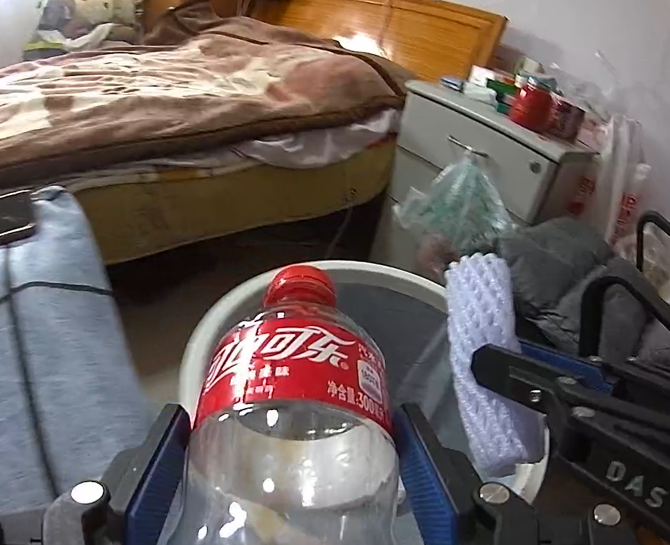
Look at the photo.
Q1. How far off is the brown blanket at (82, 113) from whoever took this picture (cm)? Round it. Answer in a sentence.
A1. The depth at the brown blanket at (82, 113) is 74 centimeters.

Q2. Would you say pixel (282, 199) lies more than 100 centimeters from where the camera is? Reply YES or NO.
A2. NO

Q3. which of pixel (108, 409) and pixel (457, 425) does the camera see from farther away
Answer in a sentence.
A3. Of pixel (108, 409) and pixel (457, 425), the camera is farther from pixel (457, 425).

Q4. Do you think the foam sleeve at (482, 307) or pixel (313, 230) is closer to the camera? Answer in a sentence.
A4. Checking the foam sleeve at (482, 307) against pixel (313, 230), the one with less depth is the foam sleeve at (482, 307).

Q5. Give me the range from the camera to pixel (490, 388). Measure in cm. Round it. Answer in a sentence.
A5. The distance between the camera and pixel (490, 388) comes out to 16 centimeters.

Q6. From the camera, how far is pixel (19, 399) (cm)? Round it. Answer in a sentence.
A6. The z-distance from the camera to pixel (19, 399) is 17 centimeters.

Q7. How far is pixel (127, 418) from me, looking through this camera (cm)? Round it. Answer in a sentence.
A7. The distance between the camera and pixel (127, 418) comes out to 19 centimeters.

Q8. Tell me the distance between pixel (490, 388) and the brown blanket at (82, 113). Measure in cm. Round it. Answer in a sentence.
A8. The direct distance between pixel (490, 388) and the brown blanket at (82, 113) works out to 94 centimeters.

